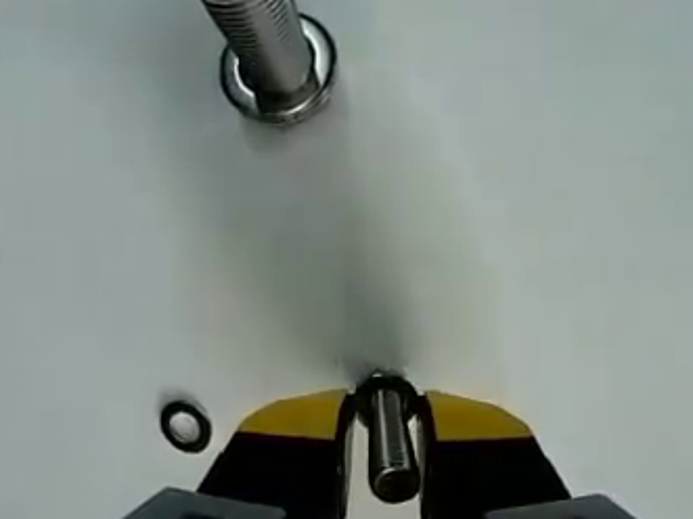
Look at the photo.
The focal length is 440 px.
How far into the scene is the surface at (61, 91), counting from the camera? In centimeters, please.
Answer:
14.4
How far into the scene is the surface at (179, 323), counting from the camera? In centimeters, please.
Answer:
13.8
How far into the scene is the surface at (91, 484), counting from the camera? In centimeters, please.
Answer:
13.9
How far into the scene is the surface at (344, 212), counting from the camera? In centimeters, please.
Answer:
13.6
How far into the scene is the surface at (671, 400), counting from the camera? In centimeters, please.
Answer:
12.8
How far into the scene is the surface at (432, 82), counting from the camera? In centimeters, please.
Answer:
13.6
